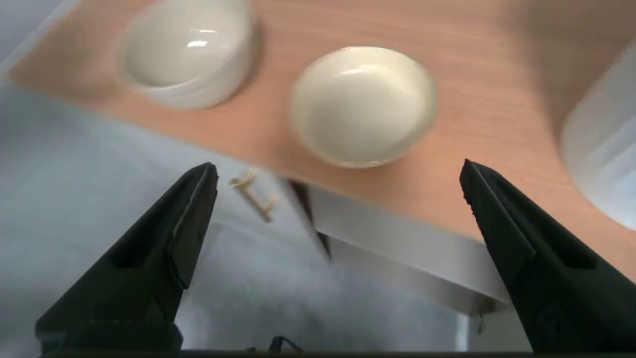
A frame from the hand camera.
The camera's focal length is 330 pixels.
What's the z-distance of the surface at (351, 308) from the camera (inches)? 38.7 in
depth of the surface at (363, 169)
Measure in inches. 12.5 in
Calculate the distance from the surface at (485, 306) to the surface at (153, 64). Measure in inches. 33.9 in
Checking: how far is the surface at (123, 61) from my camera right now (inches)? 13.7 in
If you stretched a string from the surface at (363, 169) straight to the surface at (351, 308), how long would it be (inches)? 30.7 in
